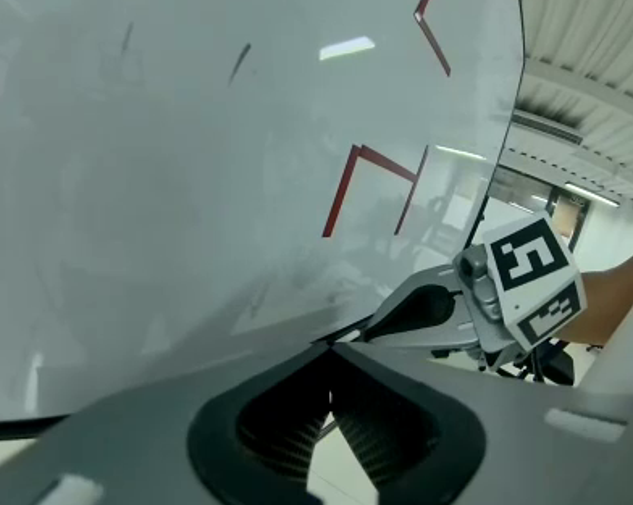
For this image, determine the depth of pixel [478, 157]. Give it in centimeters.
47.0 centimeters.
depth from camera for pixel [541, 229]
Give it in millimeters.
148 millimeters.
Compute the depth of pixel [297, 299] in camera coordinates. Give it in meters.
0.221 meters.
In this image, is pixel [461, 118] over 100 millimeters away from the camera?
Yes.
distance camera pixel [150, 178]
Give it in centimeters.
9.8 centimeters.
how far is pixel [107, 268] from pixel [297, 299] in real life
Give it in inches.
6.0 inches.
